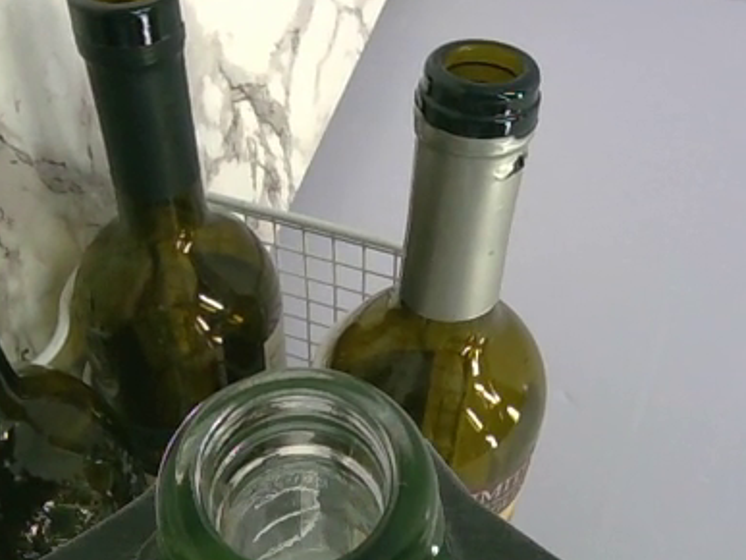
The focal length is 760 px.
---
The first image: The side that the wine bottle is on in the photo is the left.
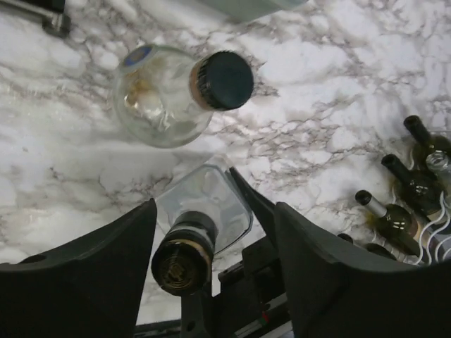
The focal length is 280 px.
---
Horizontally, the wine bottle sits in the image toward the right.
